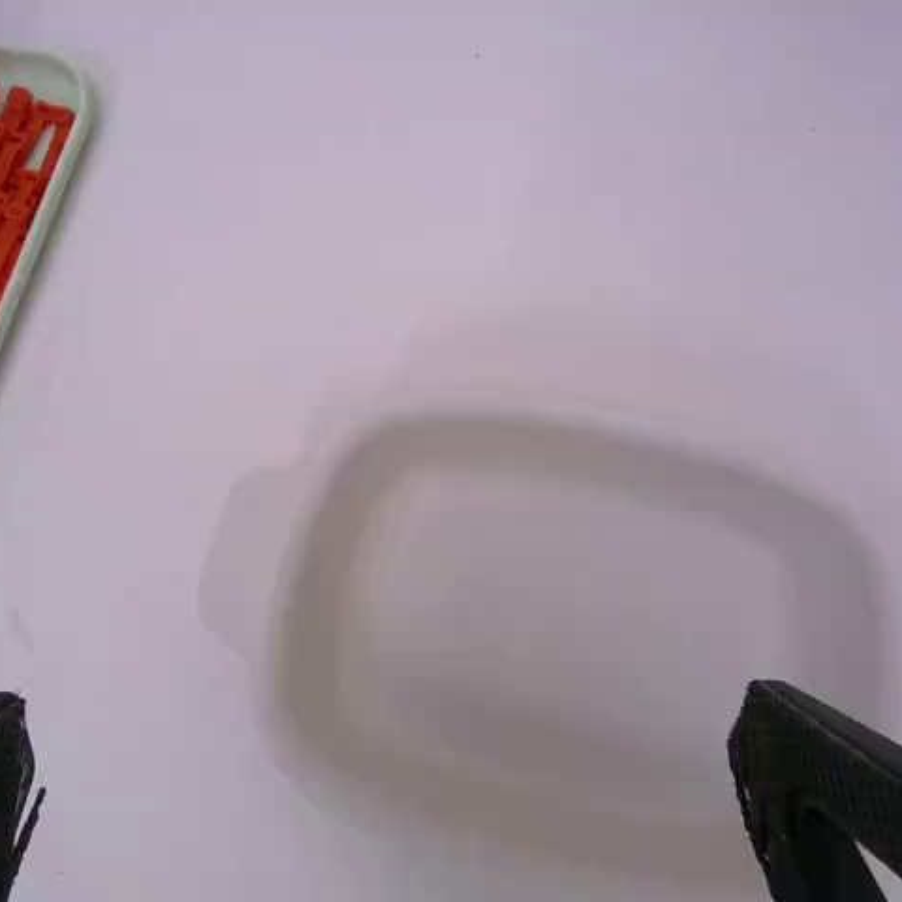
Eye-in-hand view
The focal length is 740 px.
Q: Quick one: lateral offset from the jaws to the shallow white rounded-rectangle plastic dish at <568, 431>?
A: Roughly 7.0 cm right.
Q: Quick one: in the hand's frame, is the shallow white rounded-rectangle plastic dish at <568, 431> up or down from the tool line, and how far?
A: Shift 4.0 cm down.
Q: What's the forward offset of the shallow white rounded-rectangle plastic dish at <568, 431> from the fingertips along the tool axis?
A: 18.8 cm from the fingertips.
